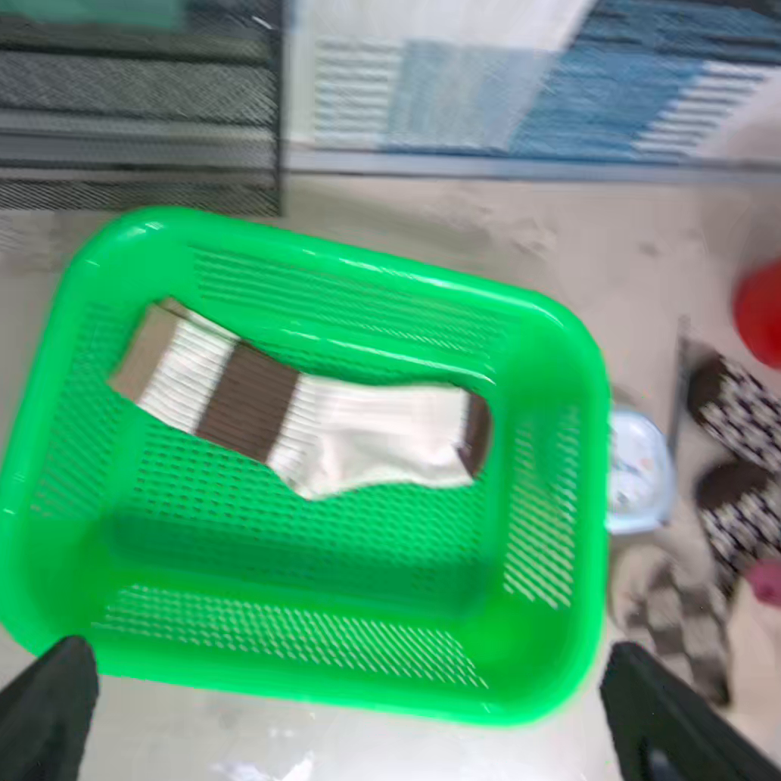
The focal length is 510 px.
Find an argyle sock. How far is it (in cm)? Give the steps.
Pixel: (339, 437)
Edges: (121, 362), (478, 472)
Apparent size = sqrt((478 - 121)^2 + (472 - 362)^2) = 374 px
True size ≈ 27.8 cm
Depth = focal length * true size / apparent size = 510 * 27.8 / 374 = 37.9 cm
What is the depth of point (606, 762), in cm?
39.5
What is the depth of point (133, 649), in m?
0.277
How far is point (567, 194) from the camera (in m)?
0.502
